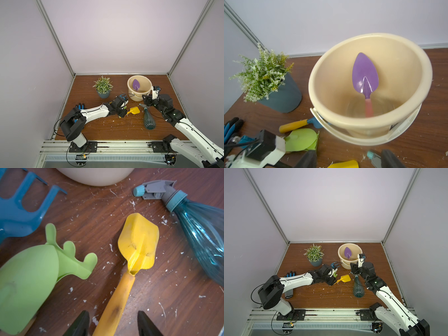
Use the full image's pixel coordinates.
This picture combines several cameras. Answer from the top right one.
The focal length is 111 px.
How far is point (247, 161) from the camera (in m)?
0.16
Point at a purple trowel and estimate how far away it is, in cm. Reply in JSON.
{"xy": [365, 75], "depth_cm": 29.0}
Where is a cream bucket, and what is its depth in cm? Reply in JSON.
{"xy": [368, 124], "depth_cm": 15.2}
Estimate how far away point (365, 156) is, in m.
0.29
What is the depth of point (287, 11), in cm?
49.6
